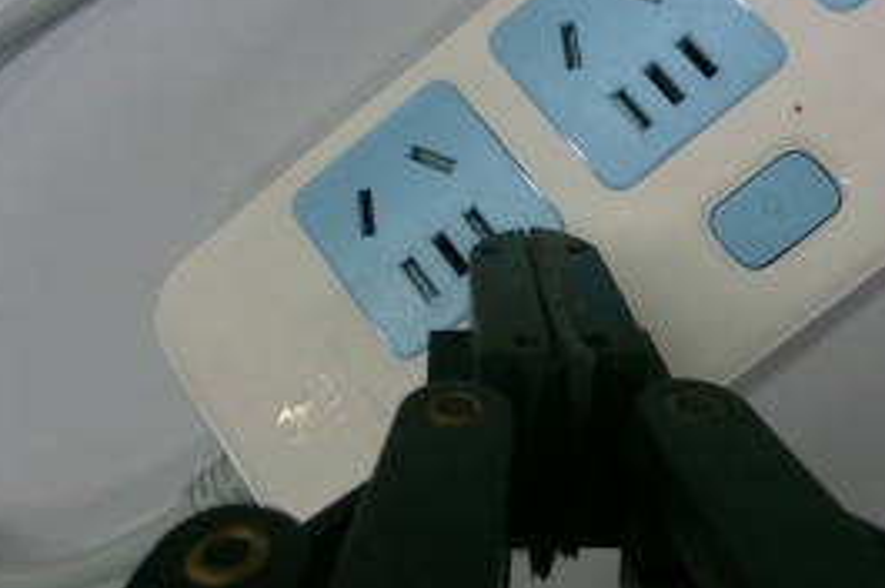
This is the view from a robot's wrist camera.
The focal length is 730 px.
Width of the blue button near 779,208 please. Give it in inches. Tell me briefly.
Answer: The blue button near 779,208 is roughly 0.5 in across.
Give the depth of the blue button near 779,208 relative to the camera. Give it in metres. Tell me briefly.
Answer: The z-distance from the camera to the blue button near 779,208 is 0.106 m.
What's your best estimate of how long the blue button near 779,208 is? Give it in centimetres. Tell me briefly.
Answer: Measured end to end, the blue button near 779,208 is approximately 1.8 cm.
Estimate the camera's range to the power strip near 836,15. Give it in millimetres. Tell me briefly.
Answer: The range from the camera to the power strip near 836,15 is 108 mm.
